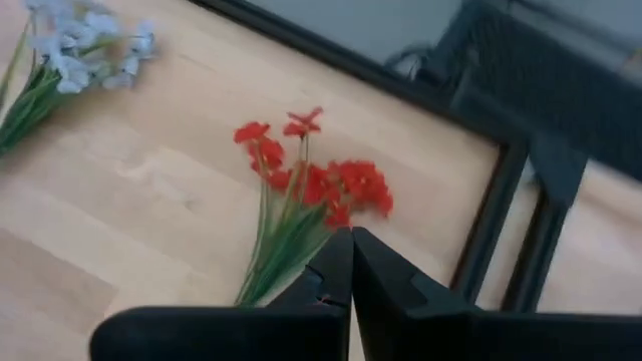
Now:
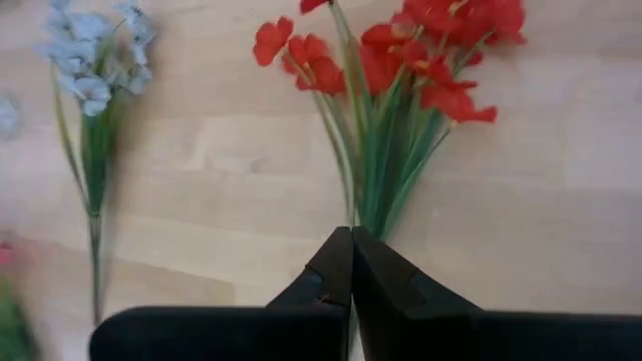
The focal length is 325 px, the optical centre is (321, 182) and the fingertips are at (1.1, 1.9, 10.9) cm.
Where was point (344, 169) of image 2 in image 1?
[258, 242]
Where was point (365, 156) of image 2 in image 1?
[275, 241]
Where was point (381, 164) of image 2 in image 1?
[283, 253]
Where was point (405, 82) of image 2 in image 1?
[322, 207]
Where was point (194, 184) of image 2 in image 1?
[124, 190]
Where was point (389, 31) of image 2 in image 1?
[325, 174]
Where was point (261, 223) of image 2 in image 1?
[172, 248]
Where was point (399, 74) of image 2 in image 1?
[322, 201]
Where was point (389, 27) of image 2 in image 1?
[328, 171]
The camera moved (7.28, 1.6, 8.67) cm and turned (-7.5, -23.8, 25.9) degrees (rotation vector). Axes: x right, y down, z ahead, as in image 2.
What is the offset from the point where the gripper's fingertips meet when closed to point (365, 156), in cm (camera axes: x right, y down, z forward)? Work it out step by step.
Match in image 1: (275, 241)
Lens distortion: small
With the camera's turn undone = (275, 241) rotated by (7.5, 23.8, -25.9) degrees = (430, 184)
Parallax in x = 430 − 365 = 65 px
Pixels from centre = 430 − 321 = 109 px
Depth = (focal length × move right − pixels from centre × move ahead) / parallax = (325 × 7.28 − 109 × 8.67) / 65 = (2366 − 945.03) / 65 = 1420.97 / 65 = 21.9 cm
Right of the camera = (x − centre x) × depth / focal length = (365 − 321) × 21.9 / 325 = 3.0 cm
Down from the camera = (y − centre y) × depth / focal length = (156 − 182) × 21.9 / 325 = -1.8 cm
Offset = (right, down, depth) − fingertips = (3.0, -1.8, 21.9) − (1.1, 1.9, 10.9) = (1.9, -3.7, 11.0) cm
Between the fingers? no
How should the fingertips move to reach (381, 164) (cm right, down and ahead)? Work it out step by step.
Match in image 1: (283, 253)
Lens distortion: small
With the camera's turn undone = (283, 253) rotated by (7.5, 23.8, -25.9) degrees = (443, 191)
Parallax in x = 443 − 381 = 62 px
Pixels from centre = 443 − 321 = 122 px
Depth = (focal length × move right − pixels from centre × move ahead) / parallax = (325 × 7.28 − 122 × 8.67) / 62 = (2366 − 1057.74) / 62 = 1308.26 / 62 = 21.1 cm
Right of the camera = (x − centre x) × depth / focal length = (381 − 321) × 21.1 / 325 = 3.9 cm
Down from the camera = (y − centre y) × depth / focal length = (164 − 182) × 21.1 / 325 = -1.2 cm
Offset = (right, down, depth) − fingertips = (3.9, -1.2, 21.1) − (1.1, 1.9, 10.9) = (2.8, -3.1, 10.2) cm
Between the fingers? no
